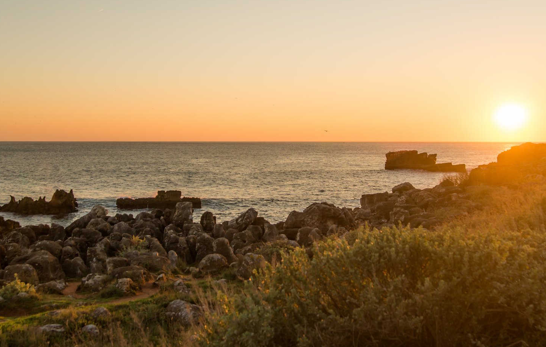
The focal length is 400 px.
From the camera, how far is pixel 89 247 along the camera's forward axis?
64.2 ft

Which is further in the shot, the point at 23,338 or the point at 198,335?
the point at 23,338

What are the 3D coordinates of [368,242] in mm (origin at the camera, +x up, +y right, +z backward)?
(-985, 1368, -5722)

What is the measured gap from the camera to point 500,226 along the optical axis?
945 cm

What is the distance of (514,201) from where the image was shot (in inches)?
656

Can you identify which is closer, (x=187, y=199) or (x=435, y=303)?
(x=435, y=303)

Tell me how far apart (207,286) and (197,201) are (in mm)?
30938

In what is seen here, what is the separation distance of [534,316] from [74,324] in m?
9.01

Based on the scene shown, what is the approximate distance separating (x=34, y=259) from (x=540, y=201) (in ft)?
54.6

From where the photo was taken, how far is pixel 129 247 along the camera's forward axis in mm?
18495

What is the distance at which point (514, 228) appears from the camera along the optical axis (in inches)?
345

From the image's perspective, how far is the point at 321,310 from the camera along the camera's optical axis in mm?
4853

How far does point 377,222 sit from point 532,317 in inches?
791

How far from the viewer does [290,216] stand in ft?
86.0

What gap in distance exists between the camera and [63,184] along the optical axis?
202 feet

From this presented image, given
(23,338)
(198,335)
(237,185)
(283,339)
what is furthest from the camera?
(237,185)

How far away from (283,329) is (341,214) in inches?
834

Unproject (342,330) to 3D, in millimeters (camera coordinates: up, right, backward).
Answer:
(-1733, 759, -4440)

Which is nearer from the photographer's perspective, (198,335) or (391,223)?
(198,335)

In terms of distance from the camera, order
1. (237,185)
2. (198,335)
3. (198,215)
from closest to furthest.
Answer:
1. (198,335)
2. (198,215)
3. (237,185)

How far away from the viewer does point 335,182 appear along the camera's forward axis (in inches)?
2490

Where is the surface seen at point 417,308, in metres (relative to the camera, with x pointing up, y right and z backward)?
(-1.53, 1.63, -4.56)

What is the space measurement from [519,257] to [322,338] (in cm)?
281
